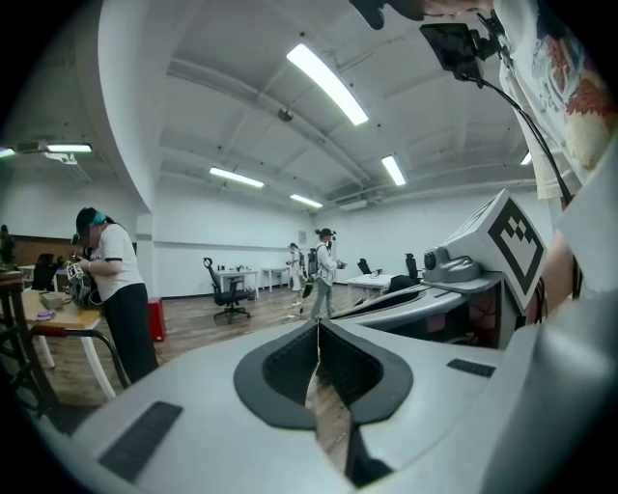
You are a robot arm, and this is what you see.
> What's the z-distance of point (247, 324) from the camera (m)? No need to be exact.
2.21m.
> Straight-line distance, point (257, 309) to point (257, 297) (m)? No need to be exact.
0.93m.
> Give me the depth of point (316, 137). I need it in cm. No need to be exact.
265cm.
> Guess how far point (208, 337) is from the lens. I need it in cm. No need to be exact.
163cm.
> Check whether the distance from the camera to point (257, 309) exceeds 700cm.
No.
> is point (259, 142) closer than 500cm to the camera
Yes.
